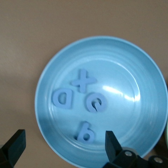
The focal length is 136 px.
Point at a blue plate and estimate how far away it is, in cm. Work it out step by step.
Pixel: (136, 115)
Edges: (36, 117), (165, 84)
Size in the image = sqrt((165 - 36)^2 + (117 - 84)^2) = 133 px
Real size: about 19.5 cm
Distance from the camera = focal length * real size / size in the image = 136 * 19.5 / 133 = 19.9 cm
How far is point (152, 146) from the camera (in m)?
0.197
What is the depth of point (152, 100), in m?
0.210
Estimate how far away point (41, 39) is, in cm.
22.0
